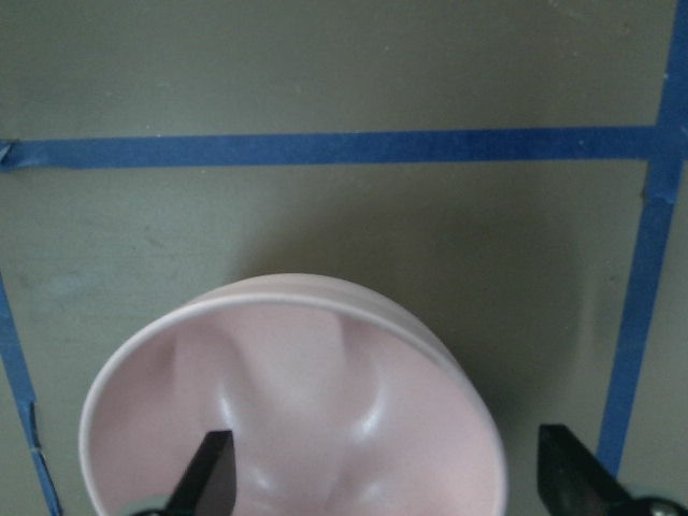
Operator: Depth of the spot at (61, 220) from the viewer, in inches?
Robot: 6.9 in
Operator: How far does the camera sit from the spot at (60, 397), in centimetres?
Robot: 20.5 cm
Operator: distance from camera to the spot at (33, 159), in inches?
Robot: 6.7 in
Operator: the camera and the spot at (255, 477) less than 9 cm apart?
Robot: no
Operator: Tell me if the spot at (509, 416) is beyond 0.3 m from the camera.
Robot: no
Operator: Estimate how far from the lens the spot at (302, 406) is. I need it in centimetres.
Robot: 19.0 cm
